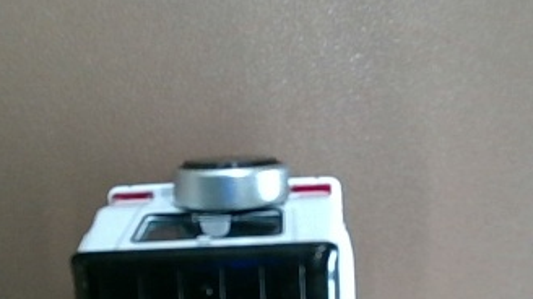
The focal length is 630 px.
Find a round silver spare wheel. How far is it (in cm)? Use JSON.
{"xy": [231, 182], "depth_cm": 11.2}
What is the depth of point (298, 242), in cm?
10.5
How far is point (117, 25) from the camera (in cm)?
14.5
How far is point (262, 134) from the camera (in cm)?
15.3
